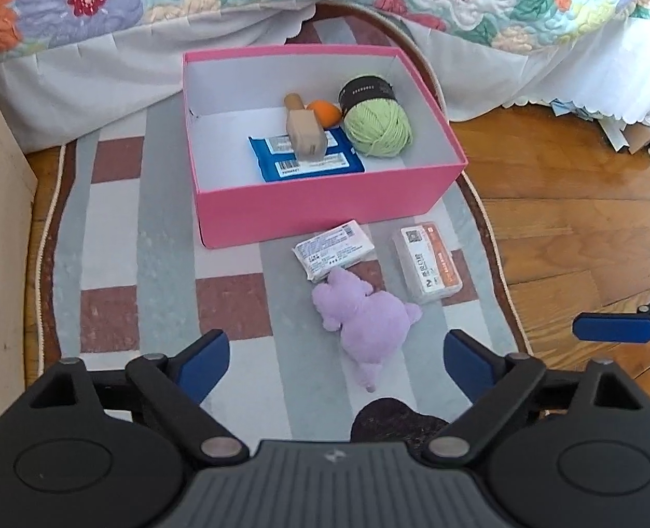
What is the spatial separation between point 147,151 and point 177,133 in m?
0.048

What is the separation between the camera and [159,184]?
425 mm

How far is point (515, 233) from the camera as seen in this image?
0.523m

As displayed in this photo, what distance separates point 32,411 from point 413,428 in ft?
1.234

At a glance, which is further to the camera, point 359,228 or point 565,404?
point 359,228

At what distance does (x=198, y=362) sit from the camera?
114 mm

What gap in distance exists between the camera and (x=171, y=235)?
1.324ft

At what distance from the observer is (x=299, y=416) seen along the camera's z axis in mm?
356

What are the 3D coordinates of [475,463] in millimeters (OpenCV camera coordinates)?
(26, 35, 58)

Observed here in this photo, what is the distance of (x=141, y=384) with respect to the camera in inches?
3.15

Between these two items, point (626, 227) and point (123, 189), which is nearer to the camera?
point (123, 189)

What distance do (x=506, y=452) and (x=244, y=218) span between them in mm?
337

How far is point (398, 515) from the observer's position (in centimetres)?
4.5

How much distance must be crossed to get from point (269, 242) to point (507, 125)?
507 millimetres

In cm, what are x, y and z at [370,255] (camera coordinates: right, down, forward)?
(5.3, -0.9, 44.8)

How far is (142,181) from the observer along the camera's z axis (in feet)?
1.384

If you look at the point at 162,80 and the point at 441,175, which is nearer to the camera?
the point at 441,175

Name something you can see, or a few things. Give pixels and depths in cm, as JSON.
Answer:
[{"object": "open pink cardboard box", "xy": [329, 215], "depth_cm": 41.4}, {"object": "purple plush toy", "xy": [365, 321], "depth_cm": 37.5}]
